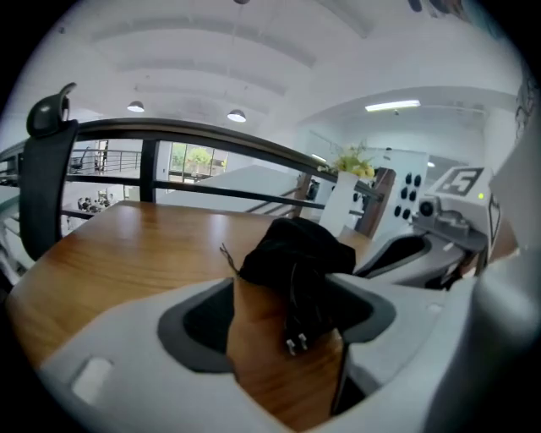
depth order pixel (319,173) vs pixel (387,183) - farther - Pixel (387,183).
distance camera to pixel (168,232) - 0.247 m.
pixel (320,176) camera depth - 0.662 m.
